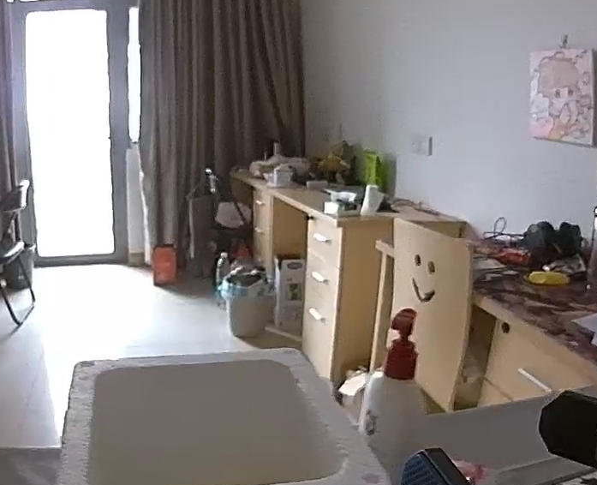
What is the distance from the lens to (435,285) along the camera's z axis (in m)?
1.265

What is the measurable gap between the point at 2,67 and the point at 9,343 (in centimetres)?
198.3

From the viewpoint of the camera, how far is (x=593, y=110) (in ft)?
4.523

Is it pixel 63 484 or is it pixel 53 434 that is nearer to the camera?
pixel 63 484

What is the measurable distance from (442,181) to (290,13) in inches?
83.26

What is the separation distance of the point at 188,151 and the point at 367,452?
3514 mm

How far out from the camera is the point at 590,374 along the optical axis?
79.5cm

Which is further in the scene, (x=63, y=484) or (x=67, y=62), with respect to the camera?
(x=67, y=62)

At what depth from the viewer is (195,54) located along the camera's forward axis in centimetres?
349.9

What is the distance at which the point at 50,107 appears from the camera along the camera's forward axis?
3393 millimetres

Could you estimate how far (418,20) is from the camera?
2.269 meters

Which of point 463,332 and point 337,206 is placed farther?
point 337,206

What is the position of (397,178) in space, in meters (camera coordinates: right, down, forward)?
(0.498, -0.319, 2.605)

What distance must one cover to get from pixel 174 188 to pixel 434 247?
2.669m

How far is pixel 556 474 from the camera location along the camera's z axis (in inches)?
19.48

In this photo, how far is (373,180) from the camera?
269.4cm

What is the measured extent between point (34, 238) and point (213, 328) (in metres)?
1.747

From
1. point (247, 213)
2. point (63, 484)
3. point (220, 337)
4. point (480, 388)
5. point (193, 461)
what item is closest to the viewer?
point (63, 484)

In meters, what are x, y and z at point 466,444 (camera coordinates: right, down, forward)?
(0.201, 0.221, 0.554)

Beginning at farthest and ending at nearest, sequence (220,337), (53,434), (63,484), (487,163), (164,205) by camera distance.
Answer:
(164,205), (220,337), (487,163), (53,434), (63,484)

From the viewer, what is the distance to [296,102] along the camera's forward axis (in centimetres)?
378.3

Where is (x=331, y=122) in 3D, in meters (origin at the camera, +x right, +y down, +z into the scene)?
(0.232, -0.769, 3.346)

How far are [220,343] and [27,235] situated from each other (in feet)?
6.232
